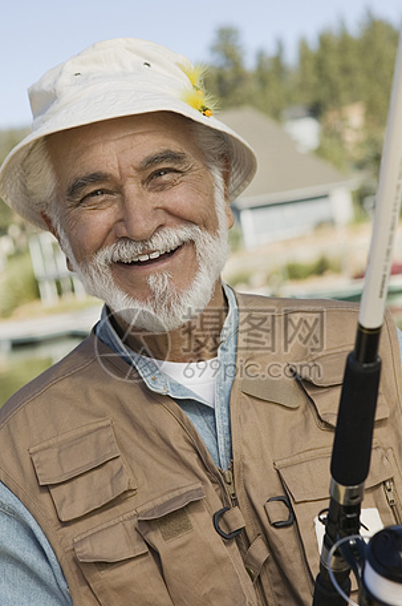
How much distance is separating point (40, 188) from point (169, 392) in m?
0.60

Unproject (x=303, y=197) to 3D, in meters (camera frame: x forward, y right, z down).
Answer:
(31.91, 3.96, -4.08)

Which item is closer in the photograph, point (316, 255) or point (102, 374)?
point (102, 374)

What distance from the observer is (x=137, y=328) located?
6.32ft

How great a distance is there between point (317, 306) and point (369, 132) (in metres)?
46.2

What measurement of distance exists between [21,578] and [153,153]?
939 millimetres

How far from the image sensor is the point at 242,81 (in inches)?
2018

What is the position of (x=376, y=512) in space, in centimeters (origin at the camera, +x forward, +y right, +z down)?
(170, 37, 44)

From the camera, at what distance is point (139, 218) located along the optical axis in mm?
1772

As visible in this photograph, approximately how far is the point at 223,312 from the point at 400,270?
1589 cm

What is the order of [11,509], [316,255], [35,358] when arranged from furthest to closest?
[316,255] > [35,358] > [11,509]

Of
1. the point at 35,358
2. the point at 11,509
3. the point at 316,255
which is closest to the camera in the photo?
the point at 11,509

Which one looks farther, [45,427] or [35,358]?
[35,358]

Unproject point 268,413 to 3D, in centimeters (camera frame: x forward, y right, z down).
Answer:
(180, 15, 25)

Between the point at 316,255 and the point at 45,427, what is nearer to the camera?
the point at 45,427

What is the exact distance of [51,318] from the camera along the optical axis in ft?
79.3

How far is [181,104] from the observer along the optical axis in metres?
1.80

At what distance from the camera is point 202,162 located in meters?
1.92

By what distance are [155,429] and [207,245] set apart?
43 centimetres

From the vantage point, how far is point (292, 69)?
7120cm

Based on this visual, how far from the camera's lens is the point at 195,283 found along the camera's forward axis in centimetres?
185

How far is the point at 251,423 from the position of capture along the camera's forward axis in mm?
1777

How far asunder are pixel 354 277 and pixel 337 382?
18.1 m
